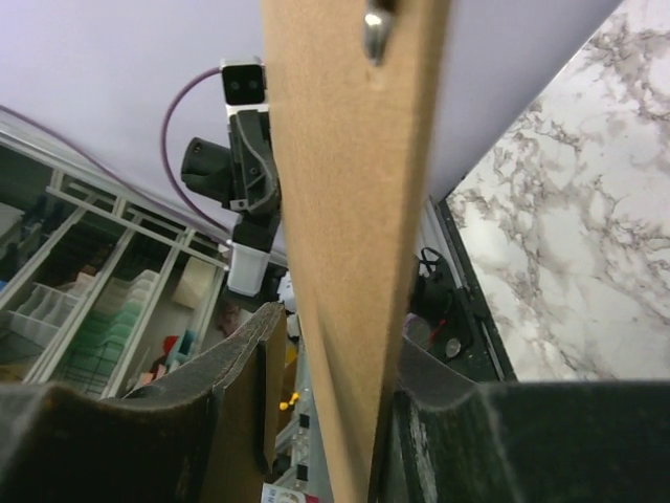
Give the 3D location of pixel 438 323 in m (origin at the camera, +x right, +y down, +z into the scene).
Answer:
(0.164, 0.113, 0.671)

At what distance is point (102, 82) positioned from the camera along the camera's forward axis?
0.711 metres

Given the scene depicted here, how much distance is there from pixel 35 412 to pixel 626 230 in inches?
21.67

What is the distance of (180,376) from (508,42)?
0.796m

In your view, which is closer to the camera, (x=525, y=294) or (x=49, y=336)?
(x=525, y=294)

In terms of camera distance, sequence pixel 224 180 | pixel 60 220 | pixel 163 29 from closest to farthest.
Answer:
pixel 224 180 < pixel 163 29 < pixel 60 220

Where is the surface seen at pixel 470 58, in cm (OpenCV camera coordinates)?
(23.2, -34.2, 71.3)

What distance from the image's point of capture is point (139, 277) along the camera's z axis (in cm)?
266.2

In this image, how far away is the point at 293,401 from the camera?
3.487 feet

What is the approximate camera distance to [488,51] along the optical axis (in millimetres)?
707

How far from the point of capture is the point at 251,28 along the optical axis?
64.8cm

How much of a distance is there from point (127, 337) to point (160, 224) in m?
0.821

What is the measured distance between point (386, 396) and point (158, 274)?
291.4cm

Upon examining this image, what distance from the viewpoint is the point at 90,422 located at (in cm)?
3.4

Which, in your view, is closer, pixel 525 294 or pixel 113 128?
pixel 525 294

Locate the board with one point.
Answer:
(351, 157)

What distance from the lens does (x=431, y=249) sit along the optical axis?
30.70 inches

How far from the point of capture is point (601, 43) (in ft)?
2.024
